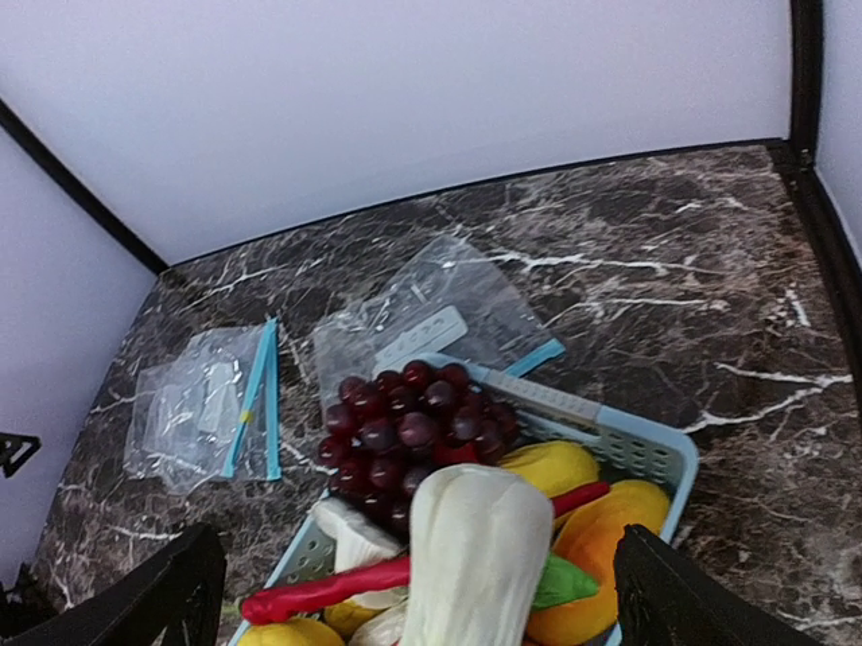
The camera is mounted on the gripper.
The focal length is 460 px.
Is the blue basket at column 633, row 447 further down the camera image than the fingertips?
No.
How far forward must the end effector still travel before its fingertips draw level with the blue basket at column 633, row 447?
5.0 in along the approach axis.
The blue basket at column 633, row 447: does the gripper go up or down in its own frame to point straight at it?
The gripper should go down.
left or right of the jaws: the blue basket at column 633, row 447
The blue basket at column 633, row 447? right.
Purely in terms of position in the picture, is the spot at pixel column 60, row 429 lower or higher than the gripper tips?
The spot at pixel column 60, row 429 is higher in the picture.
